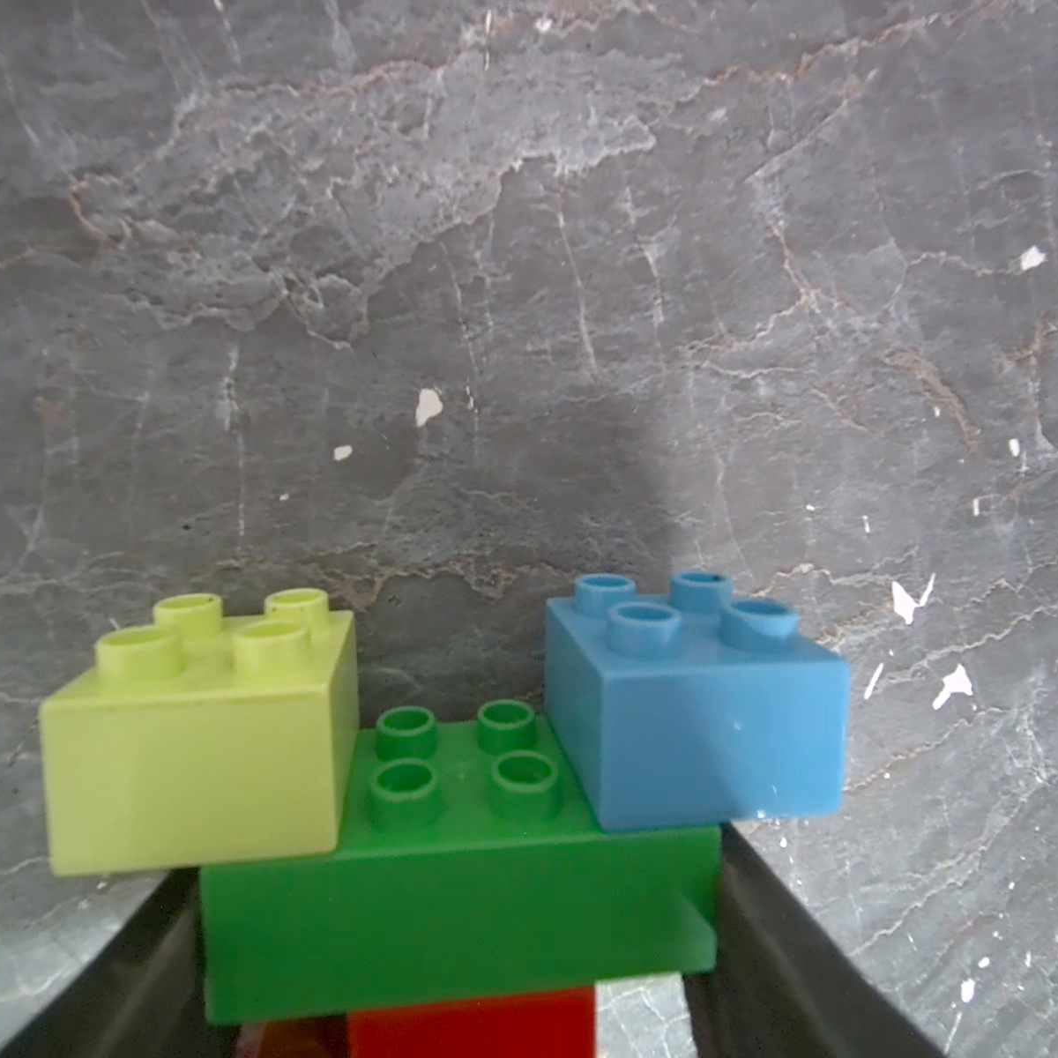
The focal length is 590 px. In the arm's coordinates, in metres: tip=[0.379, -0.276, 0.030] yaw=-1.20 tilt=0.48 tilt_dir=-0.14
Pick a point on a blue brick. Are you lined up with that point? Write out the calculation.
Blue brick: pixel (704, 723)
Spot straight below the gripper: (468, 841)
Gap right in the picture ≈ 0.023 m
Gap up in the picture ≈ 0.026 m
Picture right, in the arm's axes = (cos(yaw), sin(yaw)) = (cos(-1.20), sin(-1.20)) = (0.362, -0.932)
Picture up, in the arm's axes = (-sin(yaw), cos(yaw)) = (0.932, 0.362)
Move = gap right × picture right + gap up × picture up = 0.023 × (0.362, -0.932) + 0.026 × (0.932, 0.362) = (0.033, -0.012) m
Goal = tip + move = (0.379, -0.276) + (0.033, -0.012) = (0.412, -0.288) m
Distance to move = √(0.033² + (-0.012)²) = 0.035 m
Lined up (within 0.02 m)? 0.035 ≥ 0.02, so no
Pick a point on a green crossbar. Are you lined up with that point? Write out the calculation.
Green crossbar: pixel (449, 926)
Spot straight below the gripper: (468, 841)
Gap right in the picture ≈ -0.008 m
Gap up in the picture ≈ 0.005 m, after correcting for the viewing angle (in raw pixels, the point is below the landing spot)
Picture right, in the arm's axes = (cos(yaw), sin(yaw)) = (cos(-1.20), sin(-1.20)) = (0.362, -0.932)
Picture up, in the arm's axes = (-sin(yaw), cos(yaw)) = (0.932, 0.362)
Move = gap right × picture right + gap up × picture up = -0.008 × (0.362, -0.932) + 0.005 × (0.932, 0.362) = (0.002, 0.009) m
Goal = tip + move = (0.379, -0.276) + (0.002, 0.009) = (0.381, -0.267) m
Distance to move = √(0.002² + 0.009²) = 0.009 m
Lined up (within 0.02 m)? 0.009 < 0.02, so yes
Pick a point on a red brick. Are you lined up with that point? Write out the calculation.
Red brick: pixel (470, 1024)
Spot straight below the gripper: (468, 841)
Gap right in the picture ≈ -0.005 m
Gap up in the picture ≈ -0.009 m
Picture right, in the arm's axes = (cos(yaw), sin(yaw)) = (cos(-1.20), sin(-1.20)) = (0.362, -0.932)
Picture up, in the arm's axes = (-sin(yaw), cos(yaw)) = (0.932, 0.362)
Move = gap right × picture right + gap up × picture up = -0.005 × (0.362, -0.932) + (-0.009) × (0.932, 0.362) = (-0.010, 0.001) m
Goal = tip + move = (0.379, -0.276) + (-0.010, 0.001) = (0.369, -0.275) m
Distance to move = √((-0.010)² + 0.001²) = 0.010 m
Lined up (within 0.02 m)? 0.010 < 0.02, so yes
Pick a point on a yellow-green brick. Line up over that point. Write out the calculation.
Yellow-green brick: pixel (192, 769)
Spot straight below the gripper: (468, 841)
Gap right in the picture ≈ -0.036 m
Gap up in the picture ≈ 0.025 m
Picture right, in the arm's axes = (cos(yaw), sin(yaw)) = (cos(-1.20), sin(-1.20)) = (0.362, -0.932)
Picture up, in the arm's axes = (-sin(yaw), cos(yaw)) = (0.932, 0.362)
Move = gap right × picture right + gap up × picture up = -0.036 × (0.362, -0.932) + 0.025 × (0.932, 0.362) = (0.010, 0.043) m
Goal = tip + move = (0.379, -0.276) + (0.010, 0.043) = (0.389, -0.233) m
Distance to move = √(0.010² + 0.043²) = 0.044 m
Lined up before the move (within 0.02 m)? 0.044 ≥ 0.02, so no
